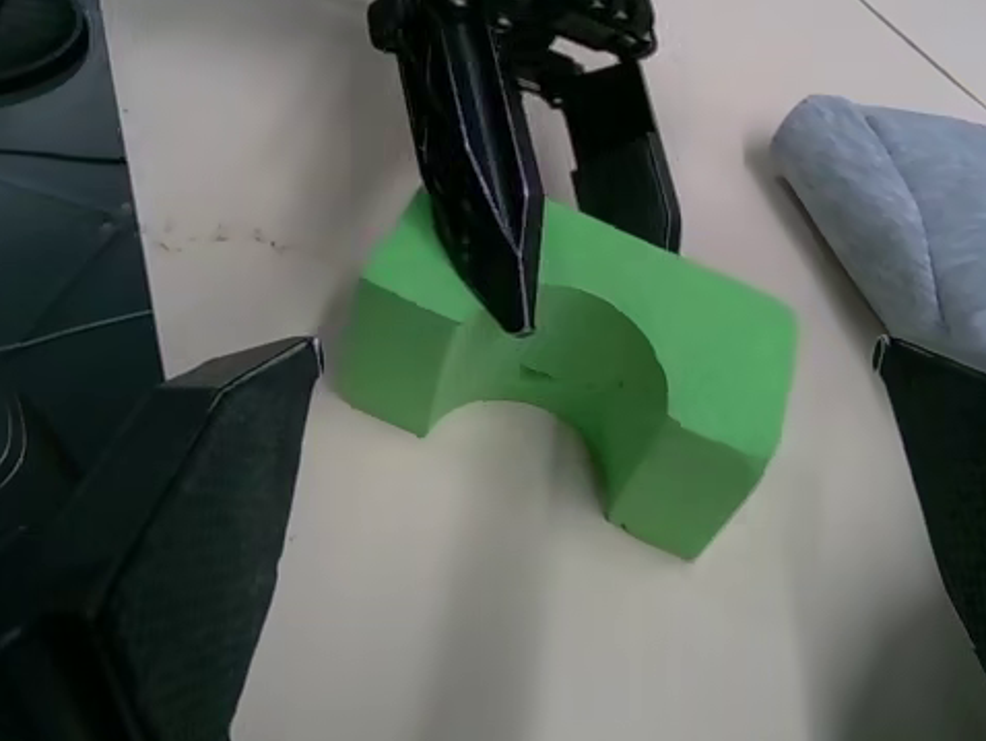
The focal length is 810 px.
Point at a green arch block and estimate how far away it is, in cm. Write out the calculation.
Pixel: (656, 353)
Opposite edges: (370, 262), (773, 449)
Size in pixels = sqrt((773 - 370)^2 + (449 - 262)^2) = 444 px
True size: about 8.9 cm
Distance from the camera = focal length * true size / size in pixels = 810 * 8.9 / 444 = 16.2 cm
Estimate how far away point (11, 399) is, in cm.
39.2
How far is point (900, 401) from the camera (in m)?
0.099
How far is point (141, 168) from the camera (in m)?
0.237
